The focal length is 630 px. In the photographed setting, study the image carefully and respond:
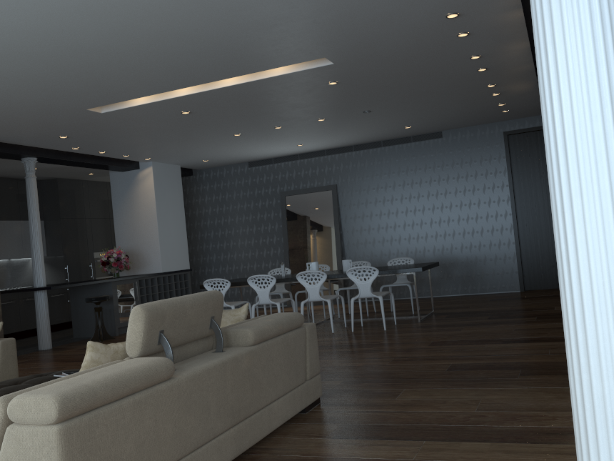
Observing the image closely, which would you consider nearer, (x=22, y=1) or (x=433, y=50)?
(x=22, y=1)

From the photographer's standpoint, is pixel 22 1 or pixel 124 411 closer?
pixel 124 411

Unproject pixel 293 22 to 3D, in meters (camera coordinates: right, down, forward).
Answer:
(-0.11, -1.71, 5.21)

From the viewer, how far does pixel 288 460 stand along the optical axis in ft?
11.3

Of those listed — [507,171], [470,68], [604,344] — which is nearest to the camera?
[604,344]

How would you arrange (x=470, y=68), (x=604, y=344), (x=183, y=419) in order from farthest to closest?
(x=470, y=68)
(x=183, y=419)
(x=604, y=344)

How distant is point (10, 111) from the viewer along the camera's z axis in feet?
23.5

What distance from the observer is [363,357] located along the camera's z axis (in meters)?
6.31

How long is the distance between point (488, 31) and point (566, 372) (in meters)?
3.18

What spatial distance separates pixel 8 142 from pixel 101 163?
211cm

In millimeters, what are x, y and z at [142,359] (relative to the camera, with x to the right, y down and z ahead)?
(-767, 602, 2960)

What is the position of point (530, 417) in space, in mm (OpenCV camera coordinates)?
(1341, 1117, 3794)

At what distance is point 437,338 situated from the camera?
698 cm

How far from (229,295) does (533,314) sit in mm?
6851

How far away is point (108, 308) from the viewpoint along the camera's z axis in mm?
10459

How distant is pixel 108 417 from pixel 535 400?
281 cm

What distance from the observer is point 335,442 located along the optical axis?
12.1ft

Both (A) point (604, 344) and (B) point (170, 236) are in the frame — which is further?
(B) point (170, 236)

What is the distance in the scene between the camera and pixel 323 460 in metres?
3.40

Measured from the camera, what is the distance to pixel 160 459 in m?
2.83

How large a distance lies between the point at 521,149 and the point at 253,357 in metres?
8.67

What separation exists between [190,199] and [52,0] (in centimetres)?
927

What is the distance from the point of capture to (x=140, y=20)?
485cm
